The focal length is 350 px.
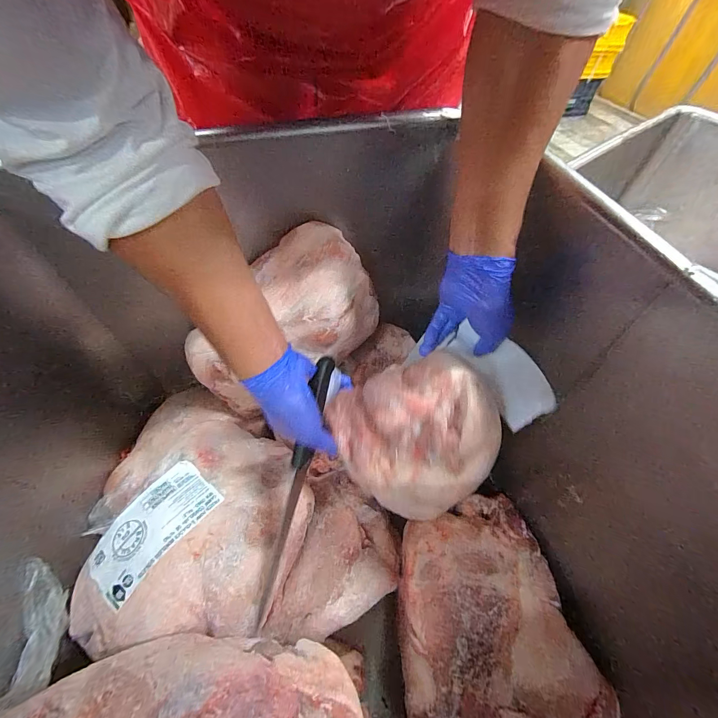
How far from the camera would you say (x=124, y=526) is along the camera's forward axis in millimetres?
431

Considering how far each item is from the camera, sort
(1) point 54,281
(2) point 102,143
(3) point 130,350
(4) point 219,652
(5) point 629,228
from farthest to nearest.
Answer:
(3) point 130,350
(1) point 54,281
(4) point 219,652
(5) point 629,228
(2) point 102,143

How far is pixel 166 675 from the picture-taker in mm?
332

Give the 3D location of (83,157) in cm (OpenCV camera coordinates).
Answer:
(-18.7, -13.7, 23.6)

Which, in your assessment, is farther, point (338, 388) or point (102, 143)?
point (338, 388)

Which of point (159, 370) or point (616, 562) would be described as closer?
point (616, 562)

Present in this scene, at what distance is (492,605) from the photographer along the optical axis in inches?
18.09

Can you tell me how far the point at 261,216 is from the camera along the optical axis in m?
0.496

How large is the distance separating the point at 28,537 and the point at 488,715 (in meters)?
0.616

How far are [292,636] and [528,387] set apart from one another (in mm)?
436

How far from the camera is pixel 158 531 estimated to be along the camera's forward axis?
42.2cm

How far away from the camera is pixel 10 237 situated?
1.290ft

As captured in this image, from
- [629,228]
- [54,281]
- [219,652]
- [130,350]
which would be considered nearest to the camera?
[629,228]

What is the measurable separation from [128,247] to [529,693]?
0.632 meters

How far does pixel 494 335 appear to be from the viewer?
1.345 ft

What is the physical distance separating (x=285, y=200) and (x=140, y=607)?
0.542 m

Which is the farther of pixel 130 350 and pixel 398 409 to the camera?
pixel 130 350

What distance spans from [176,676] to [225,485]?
0.621 ft

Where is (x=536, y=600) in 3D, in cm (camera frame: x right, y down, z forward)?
(23.5, 32.1, 46.1)

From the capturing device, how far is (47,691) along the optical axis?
311mm

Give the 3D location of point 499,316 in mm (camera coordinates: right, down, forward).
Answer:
(158, -48, 391)

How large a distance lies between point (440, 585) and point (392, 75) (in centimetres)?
64.5

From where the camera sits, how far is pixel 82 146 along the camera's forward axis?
23.3 centimetres
